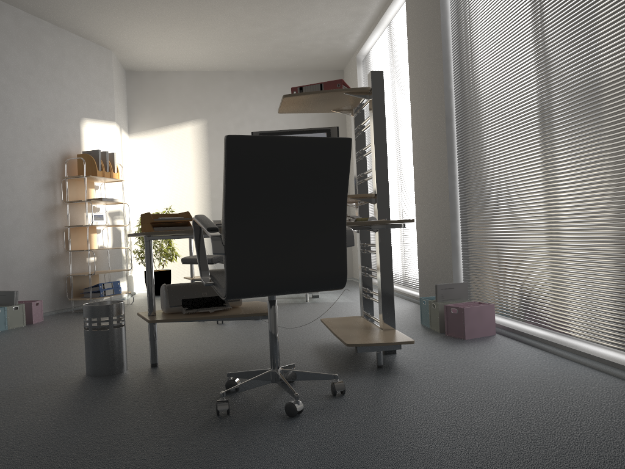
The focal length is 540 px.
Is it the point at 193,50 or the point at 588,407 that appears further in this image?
the point at 193,50

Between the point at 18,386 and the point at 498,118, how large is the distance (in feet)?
10.3

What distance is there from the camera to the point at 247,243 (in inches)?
78.5

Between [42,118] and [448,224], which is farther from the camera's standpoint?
[42,118]

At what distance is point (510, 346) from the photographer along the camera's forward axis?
3.04m

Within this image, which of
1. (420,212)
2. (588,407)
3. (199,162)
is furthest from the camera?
(199,162)

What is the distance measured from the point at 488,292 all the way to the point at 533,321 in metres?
0.58

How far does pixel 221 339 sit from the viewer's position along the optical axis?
144 inches

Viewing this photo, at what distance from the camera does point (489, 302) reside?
12.2 ft

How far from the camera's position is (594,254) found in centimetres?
260

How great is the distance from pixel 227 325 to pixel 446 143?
7.24 feet

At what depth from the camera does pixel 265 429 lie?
1.92m

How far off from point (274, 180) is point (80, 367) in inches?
71.8

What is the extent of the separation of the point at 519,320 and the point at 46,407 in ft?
8.61

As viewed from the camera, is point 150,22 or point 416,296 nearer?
point 416,296

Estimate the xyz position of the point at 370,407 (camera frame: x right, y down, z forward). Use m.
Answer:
(0.23, 0.67, 2.10)

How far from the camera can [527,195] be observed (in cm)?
319

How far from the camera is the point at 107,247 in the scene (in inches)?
239

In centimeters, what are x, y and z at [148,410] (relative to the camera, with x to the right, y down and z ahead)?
(-67, 71, 219)

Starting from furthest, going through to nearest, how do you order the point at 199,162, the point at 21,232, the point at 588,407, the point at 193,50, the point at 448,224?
1. the point at 199,162
2. the point at 193,50
3. the point at 21,232
4. the point at 448,224
5. the point at 588,407

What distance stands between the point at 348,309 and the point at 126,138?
4089 mm

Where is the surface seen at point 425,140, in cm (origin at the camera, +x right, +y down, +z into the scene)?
(96, -80, 460)

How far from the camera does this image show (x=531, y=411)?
1.97 metres
